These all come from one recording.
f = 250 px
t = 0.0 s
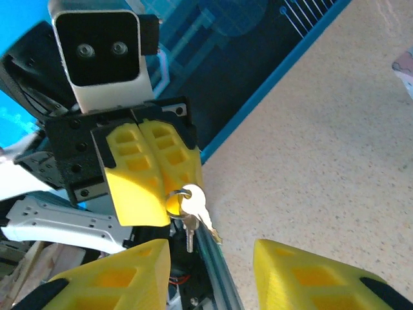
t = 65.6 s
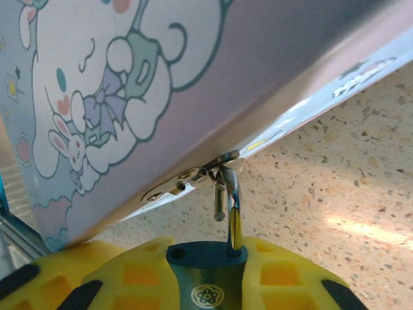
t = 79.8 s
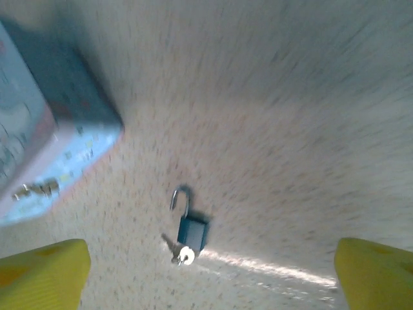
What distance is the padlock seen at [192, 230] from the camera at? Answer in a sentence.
Its depth is about 0.218 m.
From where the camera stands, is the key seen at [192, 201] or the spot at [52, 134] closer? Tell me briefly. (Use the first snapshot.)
Closer: the key seen at [192, 201]
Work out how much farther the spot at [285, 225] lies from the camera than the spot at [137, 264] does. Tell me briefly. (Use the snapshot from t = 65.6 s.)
0.071 m farther.
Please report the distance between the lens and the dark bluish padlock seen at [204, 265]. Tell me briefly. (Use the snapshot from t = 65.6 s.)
Roughly 0.070 m from the viewpoint.
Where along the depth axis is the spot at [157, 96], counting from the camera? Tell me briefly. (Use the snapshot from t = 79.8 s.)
About 0.232 m.
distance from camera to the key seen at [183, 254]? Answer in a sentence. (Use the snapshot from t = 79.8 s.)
It's roughly 0.231 m from the lens.
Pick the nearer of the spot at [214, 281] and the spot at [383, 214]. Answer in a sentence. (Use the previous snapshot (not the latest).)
The spot at [214, 281] is closer to the camera.
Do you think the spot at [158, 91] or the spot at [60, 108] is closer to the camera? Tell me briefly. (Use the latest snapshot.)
The spot at [60, 108].
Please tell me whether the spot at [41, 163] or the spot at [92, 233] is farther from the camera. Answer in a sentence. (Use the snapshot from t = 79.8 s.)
My answer is the spot at [92, 233].
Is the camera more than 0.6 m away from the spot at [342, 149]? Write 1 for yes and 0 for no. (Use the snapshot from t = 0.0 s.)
0
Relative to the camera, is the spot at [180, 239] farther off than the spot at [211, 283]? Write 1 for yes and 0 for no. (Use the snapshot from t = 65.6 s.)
1
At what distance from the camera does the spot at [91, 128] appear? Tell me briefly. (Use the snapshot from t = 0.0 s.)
0.164 m from the camera.
